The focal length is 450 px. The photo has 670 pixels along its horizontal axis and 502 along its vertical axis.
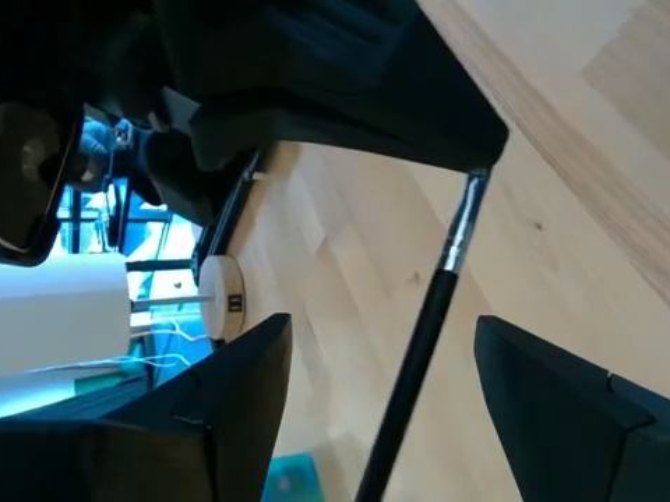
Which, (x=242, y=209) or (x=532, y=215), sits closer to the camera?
(x=532, y=215)

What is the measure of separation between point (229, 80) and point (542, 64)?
252 mm

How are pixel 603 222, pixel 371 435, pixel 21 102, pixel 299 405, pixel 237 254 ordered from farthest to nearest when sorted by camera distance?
pixel 237 254, pixel 299 405, pixel 371 435, pixel 603 222, pixel 21 102

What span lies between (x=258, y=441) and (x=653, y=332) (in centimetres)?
23.8

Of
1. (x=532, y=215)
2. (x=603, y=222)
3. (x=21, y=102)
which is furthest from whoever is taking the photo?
(x=532, y=215)

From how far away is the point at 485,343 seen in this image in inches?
3.91

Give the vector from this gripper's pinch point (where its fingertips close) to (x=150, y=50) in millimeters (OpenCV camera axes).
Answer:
(-58, -71, 6)

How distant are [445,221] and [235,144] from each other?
25.8 cm

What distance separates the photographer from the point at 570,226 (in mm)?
271

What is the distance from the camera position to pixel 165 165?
6.05 inches

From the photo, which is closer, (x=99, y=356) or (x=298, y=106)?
(x=298, y=106)

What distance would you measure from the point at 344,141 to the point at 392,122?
0.058 ft

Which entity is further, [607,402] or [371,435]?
[371,435]

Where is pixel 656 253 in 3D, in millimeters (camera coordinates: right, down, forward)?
(168, 1, 232)

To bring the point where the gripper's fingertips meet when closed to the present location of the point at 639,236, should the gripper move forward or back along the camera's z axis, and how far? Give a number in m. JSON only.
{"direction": "forward", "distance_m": 0.129}

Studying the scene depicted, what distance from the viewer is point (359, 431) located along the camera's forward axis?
462mm

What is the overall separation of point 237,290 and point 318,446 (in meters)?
0.280

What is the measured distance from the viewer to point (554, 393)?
0.238 ft

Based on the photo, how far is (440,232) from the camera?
1.185 ft

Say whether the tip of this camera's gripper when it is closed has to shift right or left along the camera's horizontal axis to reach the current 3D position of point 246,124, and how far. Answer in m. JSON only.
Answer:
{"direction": "left", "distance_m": 0.035}

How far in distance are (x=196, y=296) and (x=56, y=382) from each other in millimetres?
4920

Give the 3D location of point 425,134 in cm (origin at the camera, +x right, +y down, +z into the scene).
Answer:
(2.1, -2.7, 10.6)

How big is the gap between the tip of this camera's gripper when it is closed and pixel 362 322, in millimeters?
348

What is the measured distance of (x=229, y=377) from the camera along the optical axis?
0.233ft

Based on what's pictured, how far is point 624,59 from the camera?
243 millimetres

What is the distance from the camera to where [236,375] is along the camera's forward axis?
0.235 ft

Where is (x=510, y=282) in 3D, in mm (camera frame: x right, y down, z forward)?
(120, 21, 307)
